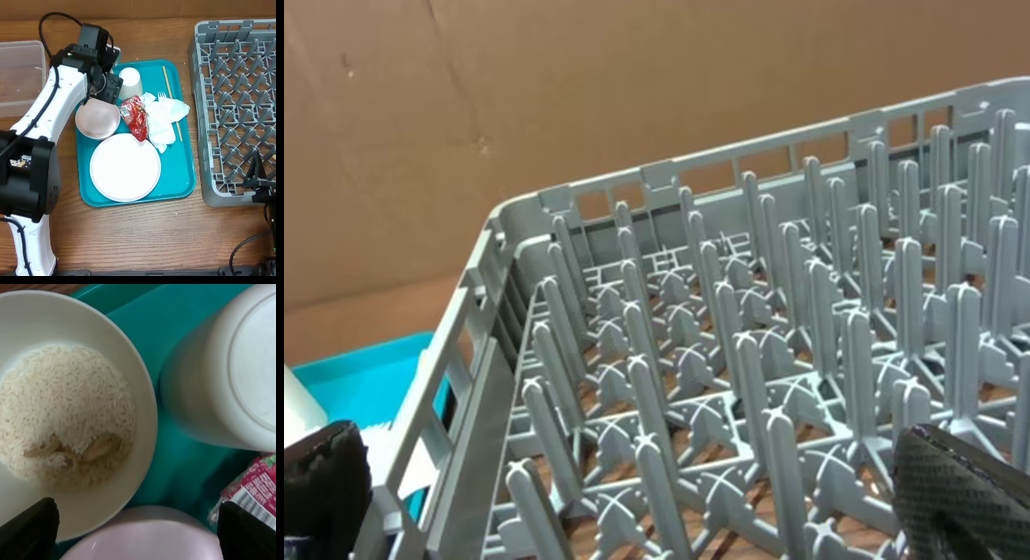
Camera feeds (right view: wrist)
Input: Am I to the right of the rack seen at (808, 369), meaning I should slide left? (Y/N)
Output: N
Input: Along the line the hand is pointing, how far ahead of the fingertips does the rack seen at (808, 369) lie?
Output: ~22 cm
